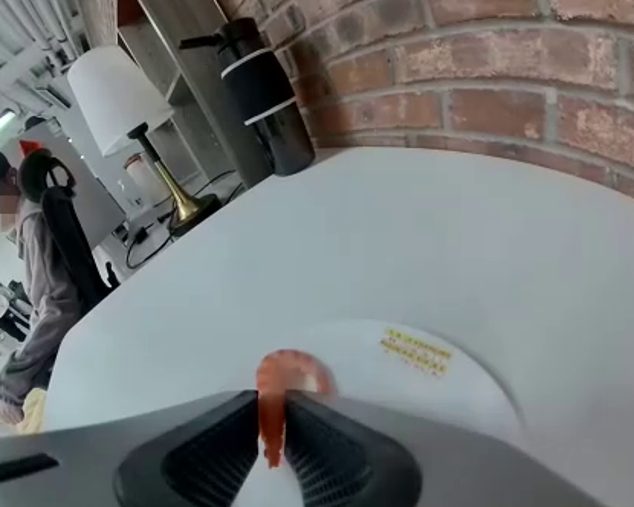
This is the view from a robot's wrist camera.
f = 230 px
1. Checking: how far is the white plate seen at [446, 377] from my camera right now? Report lengths in centimetres.
8.9 cm
2. From pixel [255, 205], how far is pixel [139, 376]? Report lengths in centimetres.
27.0 cm
3. distance camera pixel [449, 333]
Report lengths in centimetres.
11.9 cm
4. What's the depth to pixel [255, 205]? Report lengths in centimetres.
33.7 cm
5. how far away is the white plate seen at [446, 377] from pixel [449, 333]
Report lengths in centimetres.
3.6 cm
6. How far does the camera sit from pixel [148, 177]? Report lengths in centimetres.
78.5 cm
7. What's the depth to pixel [173, 338]? Report lengths in centimetres.
17.4 cm
